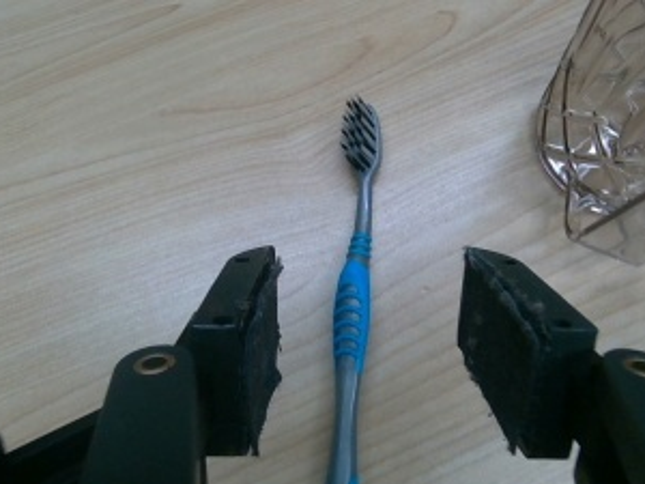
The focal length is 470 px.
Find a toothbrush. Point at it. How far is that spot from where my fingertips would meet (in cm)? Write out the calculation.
Where the fingertips would meet: at (364, 289), depth ≈ 11.4 cm
Toothbrush: at (353, 312), depth ≈ 15.7 cm
Forward = object depth - fingertip depth = 15.7 - 11.4 = 4.3 cm
Right of the fingertips ≈ 0.0 cm
Down from the fingertips ≈ 1.1 cm
Straight-line distance = √(forward² + right² + down²) = √(4.3² + 0.0² + 1.1²) = 4.4 cm
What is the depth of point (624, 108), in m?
0.13
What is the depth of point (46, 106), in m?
0.21
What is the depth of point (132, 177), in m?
0.19
